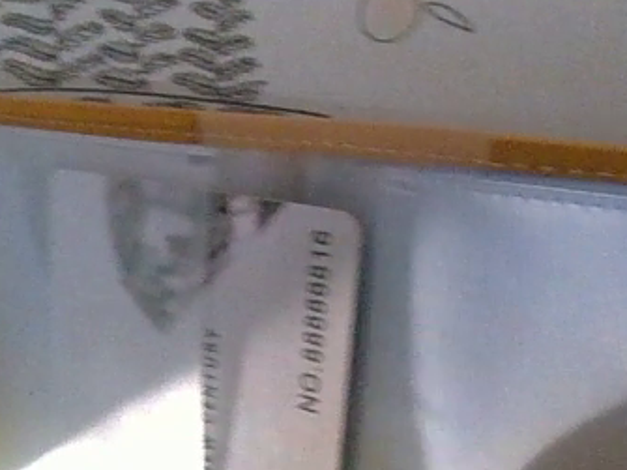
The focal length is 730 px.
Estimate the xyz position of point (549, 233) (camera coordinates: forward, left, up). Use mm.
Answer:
(87, -28, 0)

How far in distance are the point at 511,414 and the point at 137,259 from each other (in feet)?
0.194

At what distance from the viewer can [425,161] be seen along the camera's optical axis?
3.76 inches

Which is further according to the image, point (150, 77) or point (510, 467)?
point (150, 77)

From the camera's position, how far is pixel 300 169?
3.99 inches

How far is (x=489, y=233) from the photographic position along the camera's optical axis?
3.53 inches

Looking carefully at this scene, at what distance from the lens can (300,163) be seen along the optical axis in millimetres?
101

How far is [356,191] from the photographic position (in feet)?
0.320

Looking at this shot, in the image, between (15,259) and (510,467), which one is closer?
(510,467)

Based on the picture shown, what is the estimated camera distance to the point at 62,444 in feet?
0.408

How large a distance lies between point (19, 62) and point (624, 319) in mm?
108

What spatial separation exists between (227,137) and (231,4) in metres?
0.020

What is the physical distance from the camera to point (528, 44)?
0.296 feet

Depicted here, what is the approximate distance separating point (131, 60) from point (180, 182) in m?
0.025

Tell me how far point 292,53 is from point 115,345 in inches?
2.10

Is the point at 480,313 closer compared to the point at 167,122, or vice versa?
the point at 480,313

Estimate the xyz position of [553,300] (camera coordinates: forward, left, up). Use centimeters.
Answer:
(8.7, -2.8, -0.8)

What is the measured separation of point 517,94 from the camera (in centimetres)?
9.1

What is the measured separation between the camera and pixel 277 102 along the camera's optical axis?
0.352 feet

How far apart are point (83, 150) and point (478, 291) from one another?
65 millimetres

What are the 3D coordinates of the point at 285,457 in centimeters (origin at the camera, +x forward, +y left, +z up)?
(10.4, 0.4, -3.2)
